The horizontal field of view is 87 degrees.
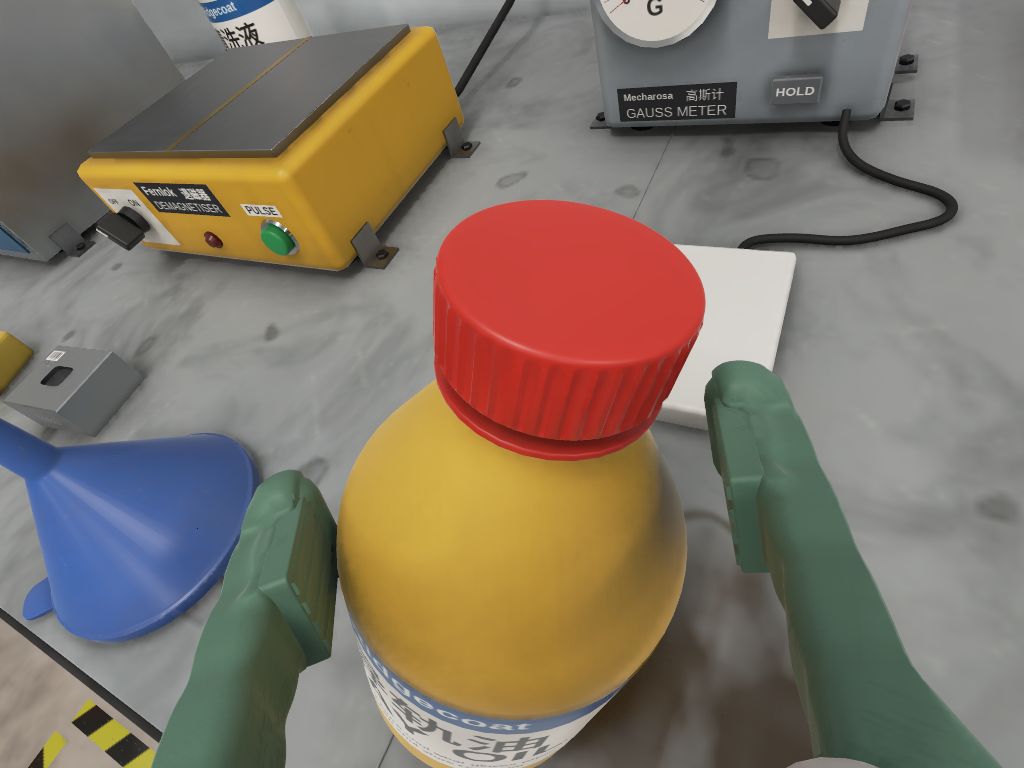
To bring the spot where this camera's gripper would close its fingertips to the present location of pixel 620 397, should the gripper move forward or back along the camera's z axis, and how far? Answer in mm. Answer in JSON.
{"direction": "back", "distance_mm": 62}

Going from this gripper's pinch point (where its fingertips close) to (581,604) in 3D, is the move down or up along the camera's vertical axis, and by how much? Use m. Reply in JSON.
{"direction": "down", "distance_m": 0.019}

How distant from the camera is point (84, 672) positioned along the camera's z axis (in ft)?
0.836

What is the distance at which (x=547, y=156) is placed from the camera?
428 mm

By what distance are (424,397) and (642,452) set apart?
0.044 meters

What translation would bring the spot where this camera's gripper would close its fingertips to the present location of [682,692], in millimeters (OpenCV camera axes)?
(59, 86, 54)

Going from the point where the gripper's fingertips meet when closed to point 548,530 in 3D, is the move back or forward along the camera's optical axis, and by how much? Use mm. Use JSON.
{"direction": "back", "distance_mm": 43}

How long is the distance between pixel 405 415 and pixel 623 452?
1.82 inches

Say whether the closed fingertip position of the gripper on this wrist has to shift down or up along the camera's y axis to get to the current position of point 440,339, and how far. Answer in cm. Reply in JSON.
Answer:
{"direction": "up", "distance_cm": 2.7}

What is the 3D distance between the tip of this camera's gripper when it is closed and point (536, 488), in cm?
4.5

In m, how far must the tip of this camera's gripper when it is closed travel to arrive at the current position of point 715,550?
0.122

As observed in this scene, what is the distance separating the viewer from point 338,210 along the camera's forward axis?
0.366m

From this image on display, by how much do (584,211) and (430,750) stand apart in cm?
14.7

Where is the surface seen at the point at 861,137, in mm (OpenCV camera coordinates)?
(222, -157, 345)

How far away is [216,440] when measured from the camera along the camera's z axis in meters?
0.307

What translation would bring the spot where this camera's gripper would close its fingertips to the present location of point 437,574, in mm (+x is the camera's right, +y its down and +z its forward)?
(-14, 13, -37)

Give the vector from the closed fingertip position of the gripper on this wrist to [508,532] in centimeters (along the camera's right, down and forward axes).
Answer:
(-0.1, 0.4, -4.3)

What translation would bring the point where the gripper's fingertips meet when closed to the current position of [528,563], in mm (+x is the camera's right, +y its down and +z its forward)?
(2, 10, -41)

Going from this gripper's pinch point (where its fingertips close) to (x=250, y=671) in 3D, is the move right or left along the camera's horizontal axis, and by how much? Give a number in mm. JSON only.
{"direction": "left", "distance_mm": 42}

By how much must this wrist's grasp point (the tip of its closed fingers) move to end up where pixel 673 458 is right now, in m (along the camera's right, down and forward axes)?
(0.072, 0.013, 0.109)
